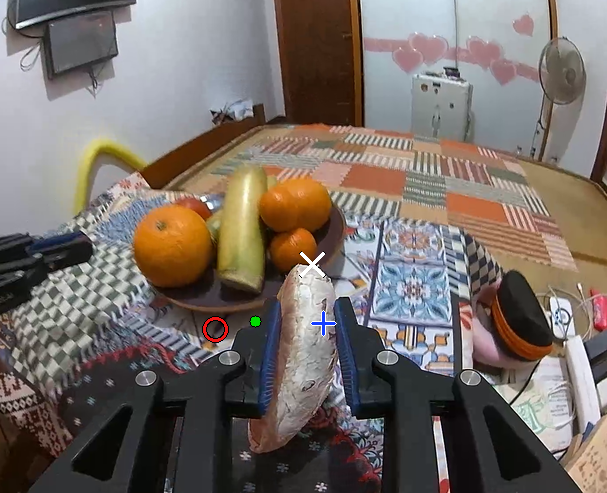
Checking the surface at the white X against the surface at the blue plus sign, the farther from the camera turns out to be the surface at the white X.
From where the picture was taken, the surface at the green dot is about 201 mm away.
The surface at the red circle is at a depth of 194 mm.
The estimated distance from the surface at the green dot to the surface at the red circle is 32 mm.
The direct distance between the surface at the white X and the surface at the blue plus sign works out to 105 mm.
